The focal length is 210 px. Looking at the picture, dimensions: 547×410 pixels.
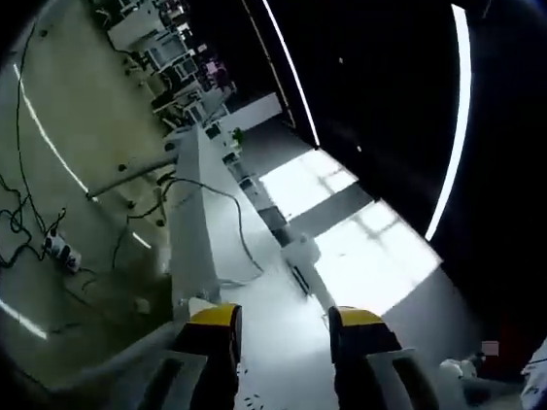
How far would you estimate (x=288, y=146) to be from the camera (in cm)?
530.4

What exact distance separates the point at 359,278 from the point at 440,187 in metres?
1.69

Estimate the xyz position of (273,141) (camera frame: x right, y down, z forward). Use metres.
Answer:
(-0.008, -1.820, 5.656)

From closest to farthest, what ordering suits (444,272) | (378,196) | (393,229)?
1. (444,272)
2. (393,229)
3. (378,196)

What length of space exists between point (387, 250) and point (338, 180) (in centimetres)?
178.8

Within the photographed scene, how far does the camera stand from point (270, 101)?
5.26 metres

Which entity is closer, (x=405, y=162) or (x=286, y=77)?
(x=405, y=162)

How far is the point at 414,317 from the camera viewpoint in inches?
76.62

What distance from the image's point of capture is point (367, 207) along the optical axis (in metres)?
3.30

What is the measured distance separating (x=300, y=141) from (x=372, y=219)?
9.978 feet

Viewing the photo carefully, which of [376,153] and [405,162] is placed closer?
[405,162]

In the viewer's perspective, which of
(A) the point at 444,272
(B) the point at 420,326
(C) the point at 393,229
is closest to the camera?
(B) the point at 420,326

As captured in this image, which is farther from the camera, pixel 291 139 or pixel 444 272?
pixel 291 139

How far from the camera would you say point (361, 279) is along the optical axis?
261.2 centimetres

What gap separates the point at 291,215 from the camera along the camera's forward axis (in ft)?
12.42

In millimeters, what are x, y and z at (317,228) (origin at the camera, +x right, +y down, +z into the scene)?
(736, 399, 3376)

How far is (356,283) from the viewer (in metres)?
2.61

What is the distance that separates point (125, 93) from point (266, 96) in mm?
4196

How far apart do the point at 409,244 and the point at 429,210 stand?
2.115ft

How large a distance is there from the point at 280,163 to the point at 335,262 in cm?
284.1

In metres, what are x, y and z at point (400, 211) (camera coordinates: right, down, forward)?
(2.092, 0.088, 2.900)

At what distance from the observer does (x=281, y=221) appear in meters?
2.83

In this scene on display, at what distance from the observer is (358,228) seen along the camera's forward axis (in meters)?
3.16
